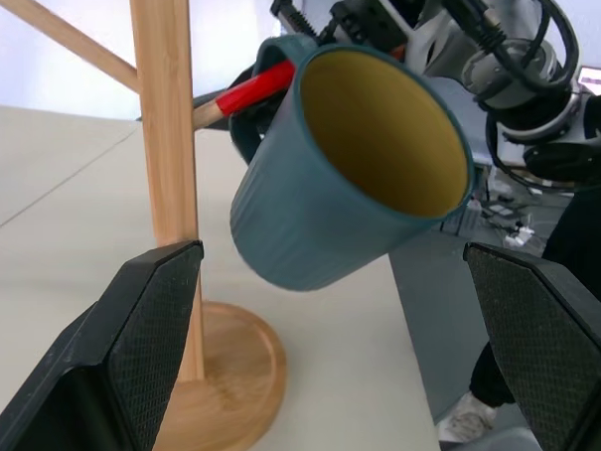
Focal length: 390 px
depth reading for the spot at pixel [167, 298]: 7.9 centimeters
the spot at pixel [303, 40] distance to camera: 17.7 centimeters
distance from camera to the spot at pixel [284, 76]: 18.0 centimeters
